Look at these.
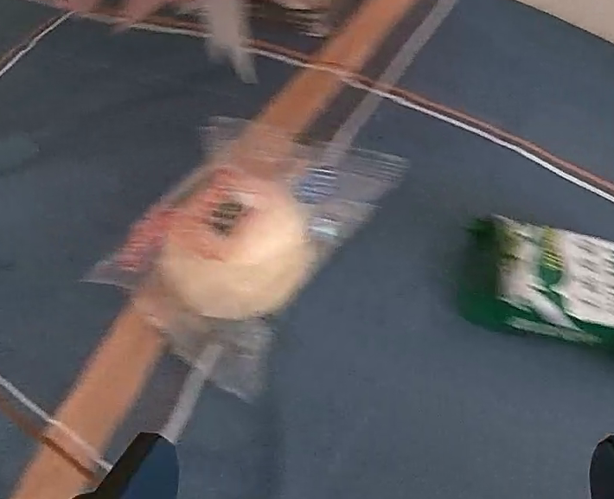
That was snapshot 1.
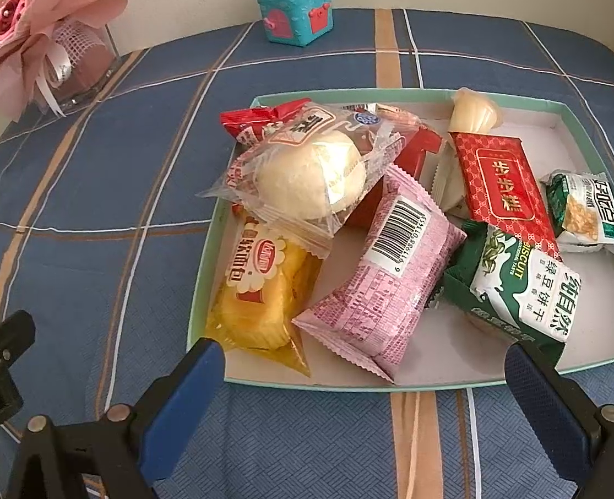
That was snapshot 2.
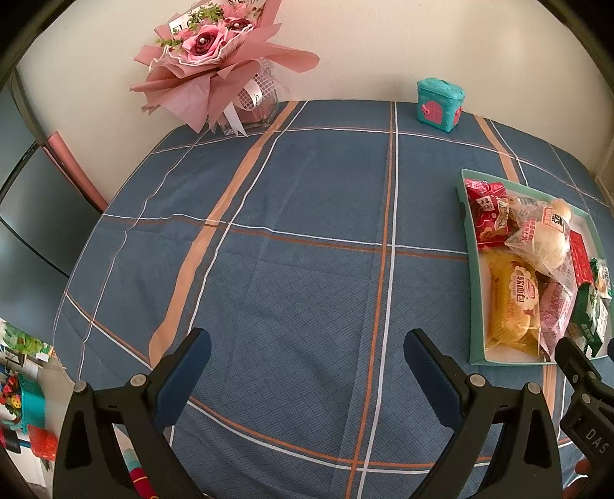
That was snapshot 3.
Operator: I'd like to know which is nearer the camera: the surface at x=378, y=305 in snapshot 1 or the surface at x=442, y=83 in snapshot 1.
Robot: The surface at x=378, y=305 in snapshot 1
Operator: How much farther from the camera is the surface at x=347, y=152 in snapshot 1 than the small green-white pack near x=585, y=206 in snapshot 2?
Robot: 8.1 cm
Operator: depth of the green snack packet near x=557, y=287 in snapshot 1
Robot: Approx. 19.3 cm
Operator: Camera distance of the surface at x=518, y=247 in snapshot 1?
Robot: Approx. 20.2 cm
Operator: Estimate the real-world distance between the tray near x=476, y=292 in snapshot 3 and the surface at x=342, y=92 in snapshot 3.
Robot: Approx. 48.2 cm
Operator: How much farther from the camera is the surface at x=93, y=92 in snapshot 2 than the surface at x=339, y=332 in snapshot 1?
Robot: 23.1 cm
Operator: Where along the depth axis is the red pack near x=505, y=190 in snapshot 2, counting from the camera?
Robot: Approx. 18.5 cm
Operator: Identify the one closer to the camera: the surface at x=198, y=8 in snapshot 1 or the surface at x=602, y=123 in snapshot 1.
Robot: The surface at x=602, y=123 in snapshot 1
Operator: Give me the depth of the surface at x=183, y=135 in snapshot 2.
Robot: Approx. 31.7 cm
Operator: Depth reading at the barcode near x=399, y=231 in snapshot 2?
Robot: Approx. 16.3 cm
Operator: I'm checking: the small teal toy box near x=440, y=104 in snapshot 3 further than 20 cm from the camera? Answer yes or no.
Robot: Yes
